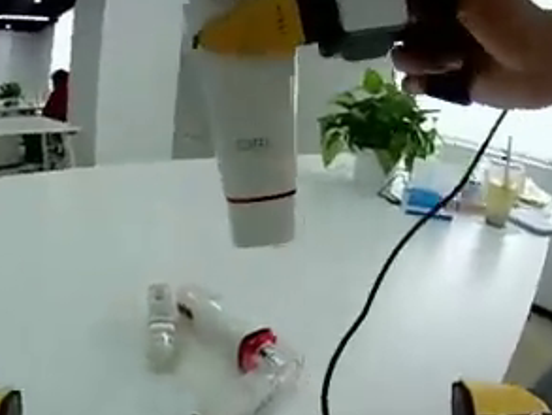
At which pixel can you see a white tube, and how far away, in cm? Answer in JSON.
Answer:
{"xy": [242, 72], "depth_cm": 18.6}

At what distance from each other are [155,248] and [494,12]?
560 mm

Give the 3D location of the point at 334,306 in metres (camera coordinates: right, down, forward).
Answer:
(0.076, 0.125, 0.492)

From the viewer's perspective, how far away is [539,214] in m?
1.147

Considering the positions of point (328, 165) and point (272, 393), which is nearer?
point (272, 393)

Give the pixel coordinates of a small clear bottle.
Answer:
(159, 321)

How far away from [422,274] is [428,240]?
19.8 centimetres

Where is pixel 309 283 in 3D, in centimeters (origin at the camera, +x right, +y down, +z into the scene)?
(4.8, 10.6, 54.9)

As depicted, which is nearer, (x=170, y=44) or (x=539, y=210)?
(x=539, y=210)

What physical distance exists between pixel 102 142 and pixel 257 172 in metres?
2.748

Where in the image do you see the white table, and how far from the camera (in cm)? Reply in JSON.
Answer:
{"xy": [25, 280], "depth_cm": 43.8}

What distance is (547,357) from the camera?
62.50 inches

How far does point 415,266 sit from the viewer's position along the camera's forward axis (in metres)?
0.647

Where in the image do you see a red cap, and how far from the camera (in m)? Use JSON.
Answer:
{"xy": [255, 349], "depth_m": 0.347}

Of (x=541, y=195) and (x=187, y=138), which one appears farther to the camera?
(x=187, y=138)

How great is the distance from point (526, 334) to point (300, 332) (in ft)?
6.616

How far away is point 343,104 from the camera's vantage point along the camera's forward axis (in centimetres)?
124.9

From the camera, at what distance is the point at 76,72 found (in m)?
2.683

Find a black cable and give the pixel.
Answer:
[326,381]

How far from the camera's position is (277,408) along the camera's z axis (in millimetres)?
307

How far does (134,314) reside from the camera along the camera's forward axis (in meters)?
0.415

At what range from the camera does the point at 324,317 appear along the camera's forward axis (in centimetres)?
46.3
